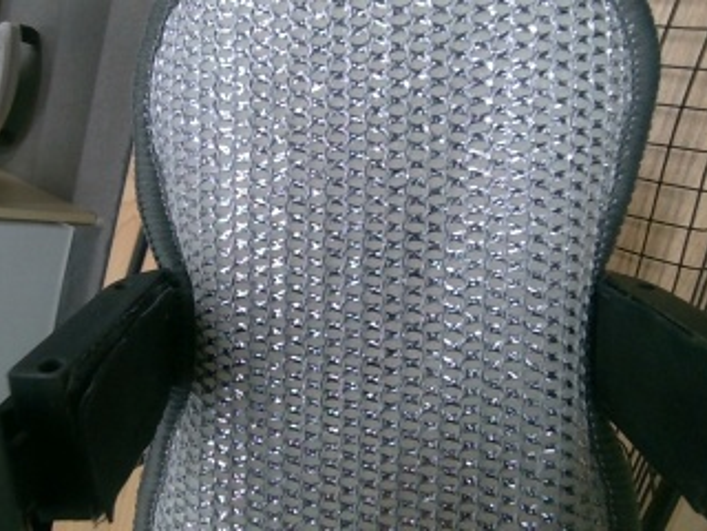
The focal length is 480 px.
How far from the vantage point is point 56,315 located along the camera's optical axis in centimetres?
127.0

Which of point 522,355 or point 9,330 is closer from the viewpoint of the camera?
point 522,355

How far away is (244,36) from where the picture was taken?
0.08m

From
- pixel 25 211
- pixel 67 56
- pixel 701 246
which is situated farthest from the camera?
pixel 67 56

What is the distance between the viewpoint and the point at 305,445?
0.08 metres

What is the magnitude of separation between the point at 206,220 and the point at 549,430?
0.07m

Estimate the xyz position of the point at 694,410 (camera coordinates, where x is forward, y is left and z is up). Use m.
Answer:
(0.069, -0.047, -0.020)

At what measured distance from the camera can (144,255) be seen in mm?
320

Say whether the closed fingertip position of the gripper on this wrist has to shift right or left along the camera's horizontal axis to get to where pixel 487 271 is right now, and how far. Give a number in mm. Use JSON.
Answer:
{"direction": "right", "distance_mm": 20}

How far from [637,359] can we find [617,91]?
4.3 centimetres

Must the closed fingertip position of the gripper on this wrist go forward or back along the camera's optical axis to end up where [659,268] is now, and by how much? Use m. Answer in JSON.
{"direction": "forward", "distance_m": 0.067}

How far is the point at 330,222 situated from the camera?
0.08 m

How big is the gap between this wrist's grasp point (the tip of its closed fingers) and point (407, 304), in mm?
33

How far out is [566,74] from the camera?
7.8 centimetres

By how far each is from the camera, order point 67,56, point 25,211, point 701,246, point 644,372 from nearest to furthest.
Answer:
point 644,372
point 701,246
point 25,211
point 67,56

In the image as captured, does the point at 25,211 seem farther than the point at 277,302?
Yes

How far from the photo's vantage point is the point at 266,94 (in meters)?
0.08

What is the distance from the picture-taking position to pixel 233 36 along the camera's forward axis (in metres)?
0.08

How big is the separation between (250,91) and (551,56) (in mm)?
48

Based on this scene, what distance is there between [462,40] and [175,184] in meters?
0.05

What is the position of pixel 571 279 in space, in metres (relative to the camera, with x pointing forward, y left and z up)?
(0.082, -0.036, -0.002)

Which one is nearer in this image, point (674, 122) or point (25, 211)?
point (674, 122)

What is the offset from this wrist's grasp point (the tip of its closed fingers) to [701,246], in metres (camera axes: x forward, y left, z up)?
(0.060, -0.119, 0.014)

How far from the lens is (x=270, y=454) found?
8.3 centimetres

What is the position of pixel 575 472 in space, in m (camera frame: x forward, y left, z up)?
(0.084, -0.038, -0.035)

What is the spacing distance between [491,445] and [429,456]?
0.01 metres
